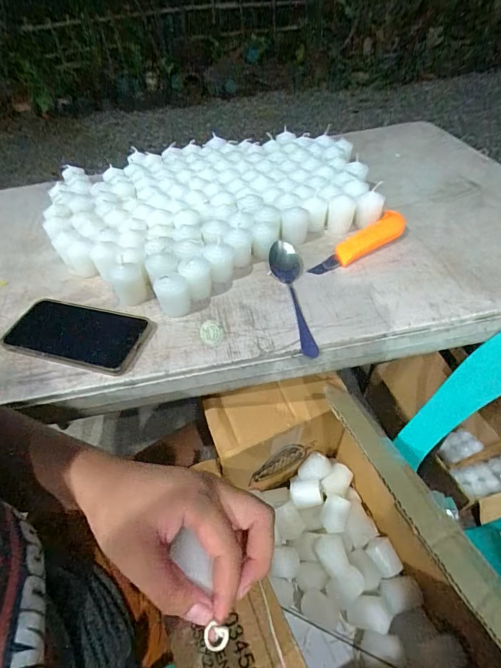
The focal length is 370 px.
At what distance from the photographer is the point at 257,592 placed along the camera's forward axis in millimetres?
328

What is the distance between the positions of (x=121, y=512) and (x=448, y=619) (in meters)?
0.47

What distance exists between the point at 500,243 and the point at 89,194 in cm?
60.2

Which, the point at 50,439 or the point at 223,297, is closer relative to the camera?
the point at 50,439

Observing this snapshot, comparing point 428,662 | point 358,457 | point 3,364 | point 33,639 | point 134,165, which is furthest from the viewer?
point 134,165

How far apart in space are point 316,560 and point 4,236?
0.69 meters

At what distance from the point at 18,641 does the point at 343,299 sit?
39.5 centimetres

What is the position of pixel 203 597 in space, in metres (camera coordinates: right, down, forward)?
(-0.026, 0.144, 0.196)

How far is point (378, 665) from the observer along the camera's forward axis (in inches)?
17.15

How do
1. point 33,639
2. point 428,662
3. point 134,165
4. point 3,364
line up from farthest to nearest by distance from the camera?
point 134,165, point 428,662, point 3,364, point 33,639

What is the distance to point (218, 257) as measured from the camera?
45.3 centimetres

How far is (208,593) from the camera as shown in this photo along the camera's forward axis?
0.20 meters

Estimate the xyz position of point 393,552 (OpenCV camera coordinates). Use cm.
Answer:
(19.9, 30.5, 50.6)

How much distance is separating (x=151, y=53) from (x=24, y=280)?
481 millimetres

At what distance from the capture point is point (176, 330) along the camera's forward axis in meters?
0.42

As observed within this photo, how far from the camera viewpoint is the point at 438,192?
0.61 metres

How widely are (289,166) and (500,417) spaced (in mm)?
918

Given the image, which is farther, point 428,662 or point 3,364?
point 428,662

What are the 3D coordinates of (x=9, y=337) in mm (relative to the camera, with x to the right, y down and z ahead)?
(-273, 4, 413)

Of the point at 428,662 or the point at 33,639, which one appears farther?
the point at 428,662

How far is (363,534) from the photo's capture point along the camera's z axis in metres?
0.52

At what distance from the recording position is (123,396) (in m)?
0.38

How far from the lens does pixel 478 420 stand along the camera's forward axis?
42.40 inches
